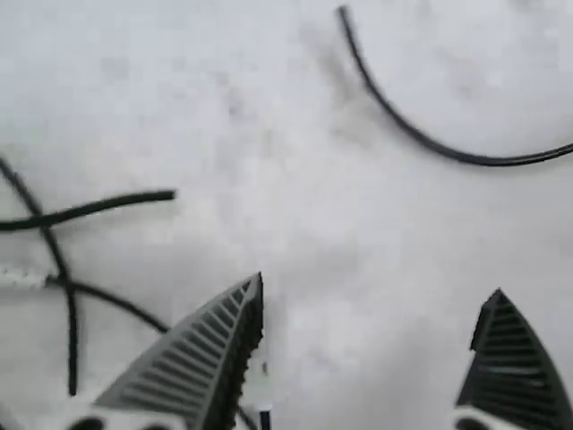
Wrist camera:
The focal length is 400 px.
**Judging by depth only, is pixel x=25, y=339 nearer to the viewer than pixel x=310, y=202?
A: Yes
B: No**
B

**Camera distance of pixel x=342, y=89?
A: 22.2 cm
B: 15.2 cm**
B

**Between pixel x=25, y=339 and pixel x=342, y=89, how far is it?
A: 18.7 cm
B: 11.0 cm
C: 6.5 cm
D: 3.8 cm**
A

